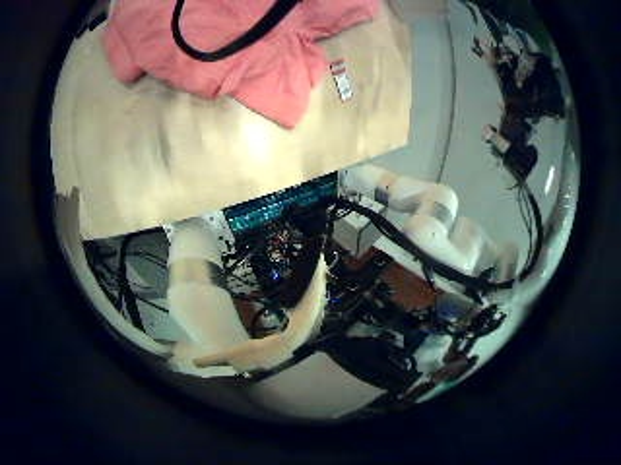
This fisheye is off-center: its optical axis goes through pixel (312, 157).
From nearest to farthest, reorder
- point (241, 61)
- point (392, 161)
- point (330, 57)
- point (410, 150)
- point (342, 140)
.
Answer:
point (241, 61)
point (330, 57)
point (342, 140)
point (410, 150)
point (392, 161)

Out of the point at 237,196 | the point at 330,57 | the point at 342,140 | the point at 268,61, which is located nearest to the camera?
the point at 268,61

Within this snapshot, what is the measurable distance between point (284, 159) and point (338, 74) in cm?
21.6

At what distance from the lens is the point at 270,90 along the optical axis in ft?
0.70

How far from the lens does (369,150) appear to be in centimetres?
43.3

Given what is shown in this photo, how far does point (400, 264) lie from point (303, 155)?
5.429 feet

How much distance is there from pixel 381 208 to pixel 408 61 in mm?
1094

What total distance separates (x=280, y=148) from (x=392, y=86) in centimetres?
43.5

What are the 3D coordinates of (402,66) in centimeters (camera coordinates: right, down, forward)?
(34.4, -34.6, 44.9)

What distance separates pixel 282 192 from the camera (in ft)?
1.14

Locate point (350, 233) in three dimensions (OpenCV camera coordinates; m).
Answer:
(0.306, 0.626, 1.097)

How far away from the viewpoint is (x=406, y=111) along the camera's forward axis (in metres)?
0.54

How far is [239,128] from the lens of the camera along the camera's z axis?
0.21m

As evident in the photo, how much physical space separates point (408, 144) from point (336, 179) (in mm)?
860

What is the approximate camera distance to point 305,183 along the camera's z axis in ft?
1.26

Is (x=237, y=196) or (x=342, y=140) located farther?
(x=342, y=140)

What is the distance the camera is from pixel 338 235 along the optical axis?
4.125 ft

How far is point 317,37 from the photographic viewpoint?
0.22 m

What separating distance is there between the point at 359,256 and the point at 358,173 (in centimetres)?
119.3

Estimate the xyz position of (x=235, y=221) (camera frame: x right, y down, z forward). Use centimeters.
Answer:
(-17.2, 14.6, 28.9)

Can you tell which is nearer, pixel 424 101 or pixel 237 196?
pixel 237 196

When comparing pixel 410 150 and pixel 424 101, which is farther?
pixel 410 150

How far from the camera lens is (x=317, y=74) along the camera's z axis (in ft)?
0.82
